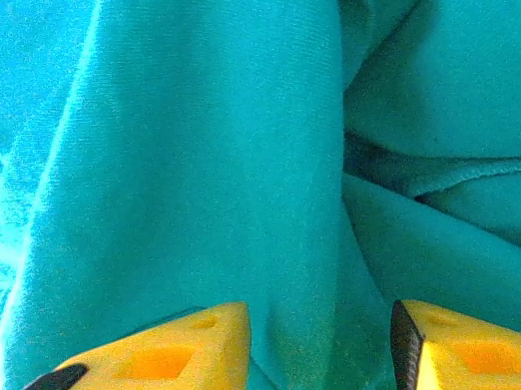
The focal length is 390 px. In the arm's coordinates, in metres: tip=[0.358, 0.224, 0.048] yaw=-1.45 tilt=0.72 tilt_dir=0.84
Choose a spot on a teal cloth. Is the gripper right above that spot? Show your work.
Teal cloth: at (320, 128)
Where the gripper would land: (321, 321)
Gap right in the image ≈ 0.006 m
Gap up in the image ≈ 0.045 m
Image right, in the arm's axes = (cos(yaw), sin(yaw)) = (cos(-1.45), sin(-1.45)) = (0.121, -0.993)
Image up, in the arm's axes = (-sin(yaw), cos(yaw)) = (0.993, 0.121)
Move = gap right * image right + gap up * image up = 0.006 * (0.121, -0.993) + 0.045 * (0.993, 0.121) = (0.045, -0.001) m
Goal = tip + move = (0.358, 0.224) + (0.045, -0.001) = (0.403, 0.223) m
Distance to move = sqrt(0.045^2 + (-0.001)^2) = 0.045 m
Lined up (within 0.02 m)? 0.045 >= 0.02, so no
